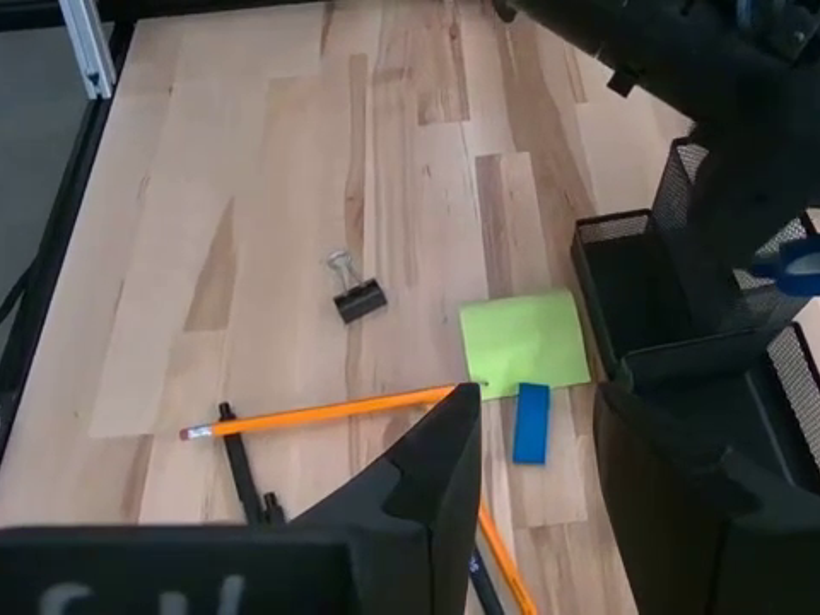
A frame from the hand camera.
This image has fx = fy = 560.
jaw tip to the organizer seen at (x=738, y=376) distance: 28.3 centimetres.
